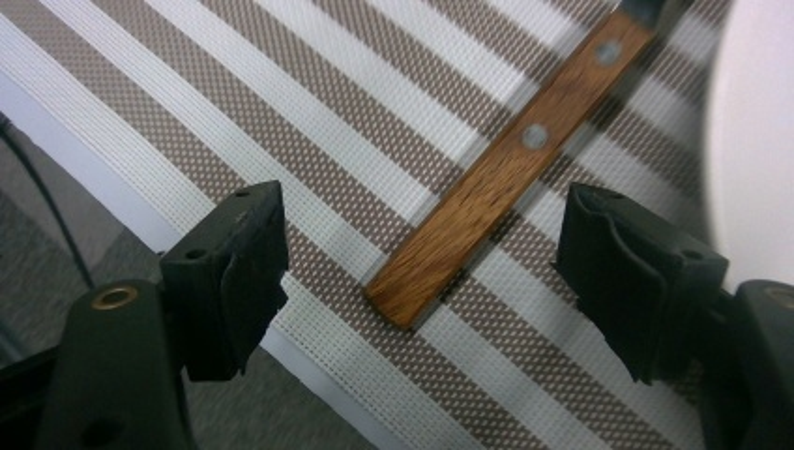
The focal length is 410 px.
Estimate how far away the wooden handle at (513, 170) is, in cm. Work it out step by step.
True size ≈ 1.4 cm
Edge pixels: (488, 148), (529, 184)
Size in the image = √((529 − 488)² + (184 − 148)²) = 55 px
Distance from the camera = focal length × true size / size in the image = 410 × 1.4 / 55 = 10.4 cm
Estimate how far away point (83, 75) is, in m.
0.134
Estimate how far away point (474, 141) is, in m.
0.120
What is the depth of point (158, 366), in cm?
5.6
